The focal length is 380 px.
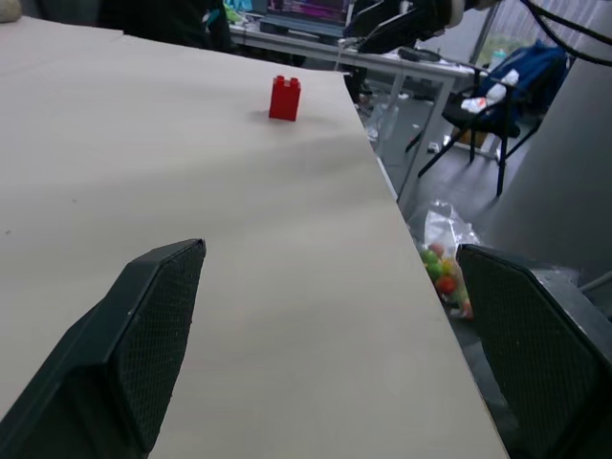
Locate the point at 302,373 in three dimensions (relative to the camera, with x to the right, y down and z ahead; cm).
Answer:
(-0.1, 5.5, 14.4)

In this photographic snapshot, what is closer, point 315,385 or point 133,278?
point 133,278

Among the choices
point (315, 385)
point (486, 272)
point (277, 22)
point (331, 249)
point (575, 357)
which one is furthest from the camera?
point (277, 22)

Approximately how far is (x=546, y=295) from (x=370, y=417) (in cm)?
8.9

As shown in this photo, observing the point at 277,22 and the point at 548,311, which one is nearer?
the point at 548,311

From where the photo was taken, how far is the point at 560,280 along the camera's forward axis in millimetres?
72

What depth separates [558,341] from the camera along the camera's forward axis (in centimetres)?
6.4

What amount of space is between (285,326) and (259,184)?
0.123m

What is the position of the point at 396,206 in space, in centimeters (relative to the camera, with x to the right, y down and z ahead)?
(6.5, -1.8, 27.3)

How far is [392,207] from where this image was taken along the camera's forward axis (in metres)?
0.269

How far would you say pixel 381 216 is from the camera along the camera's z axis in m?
0.255

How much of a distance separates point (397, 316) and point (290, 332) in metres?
0.055

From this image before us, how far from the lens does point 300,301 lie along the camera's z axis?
17.5 centimetres

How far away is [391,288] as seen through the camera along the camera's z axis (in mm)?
198

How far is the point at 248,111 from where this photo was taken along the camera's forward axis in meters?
0.380

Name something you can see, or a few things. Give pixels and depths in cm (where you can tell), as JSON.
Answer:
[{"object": "bag", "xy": [442, 272]}, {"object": "distant red cube", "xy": [285, 98], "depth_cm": 37.0}]

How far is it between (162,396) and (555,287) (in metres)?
0.078

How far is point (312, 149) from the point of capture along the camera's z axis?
0.332 metres
